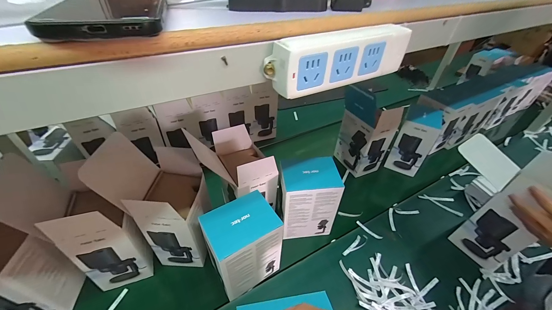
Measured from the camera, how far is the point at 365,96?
71.7 cm

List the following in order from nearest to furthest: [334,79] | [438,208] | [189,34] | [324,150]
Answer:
[189,34] → [334,79] → [438,208] → [324,150]

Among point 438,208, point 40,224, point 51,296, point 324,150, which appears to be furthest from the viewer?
point 324,150

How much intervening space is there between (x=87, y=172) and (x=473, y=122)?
1397 mm

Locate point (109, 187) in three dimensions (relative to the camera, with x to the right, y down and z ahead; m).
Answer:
(-0.336, 0.065, 0.469)

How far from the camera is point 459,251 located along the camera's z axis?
703 millimetres

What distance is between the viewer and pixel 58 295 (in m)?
0.52

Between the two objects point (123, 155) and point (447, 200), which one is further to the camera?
point (447, 200)

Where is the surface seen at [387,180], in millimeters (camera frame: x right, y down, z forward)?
(477, 108, 992)

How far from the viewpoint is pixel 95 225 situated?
0.45 meters

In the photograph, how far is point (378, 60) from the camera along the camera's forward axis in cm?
26.9

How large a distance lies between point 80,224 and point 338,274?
609mm

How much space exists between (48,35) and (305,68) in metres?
0.19

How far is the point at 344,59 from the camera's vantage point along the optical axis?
241 millimetres

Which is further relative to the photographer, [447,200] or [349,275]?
[447,200]

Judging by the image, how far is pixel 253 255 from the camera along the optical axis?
49.6 centimetres

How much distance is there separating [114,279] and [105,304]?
0.07 meters

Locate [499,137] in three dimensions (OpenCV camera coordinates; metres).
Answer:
(1.335, -0.102, 1.382)

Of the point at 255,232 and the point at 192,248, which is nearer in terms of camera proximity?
the point at 255,232

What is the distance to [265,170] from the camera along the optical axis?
0.58m

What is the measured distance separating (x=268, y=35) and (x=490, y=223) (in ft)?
2.48

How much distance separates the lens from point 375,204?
105.2 cm

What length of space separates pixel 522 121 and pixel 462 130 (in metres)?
0.68
